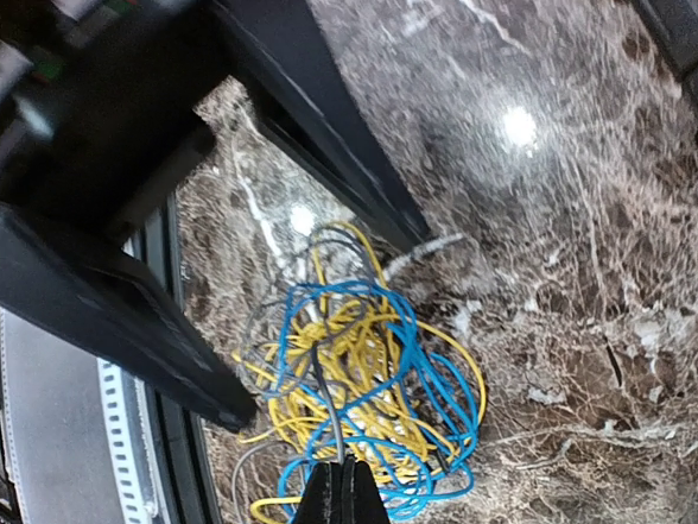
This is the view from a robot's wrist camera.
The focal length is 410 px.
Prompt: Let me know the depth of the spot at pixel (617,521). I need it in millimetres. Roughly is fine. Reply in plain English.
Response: Around 119 millimeters.

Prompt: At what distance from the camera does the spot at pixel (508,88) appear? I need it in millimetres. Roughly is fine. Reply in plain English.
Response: 172 millimeters from the camera.

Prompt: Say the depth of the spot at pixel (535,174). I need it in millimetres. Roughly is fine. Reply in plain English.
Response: Roughly 161 millimeters from the viewpoint.

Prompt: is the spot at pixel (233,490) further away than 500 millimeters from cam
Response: No

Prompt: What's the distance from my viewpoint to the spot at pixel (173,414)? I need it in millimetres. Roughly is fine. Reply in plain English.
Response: Estimated at 242 millimeters.

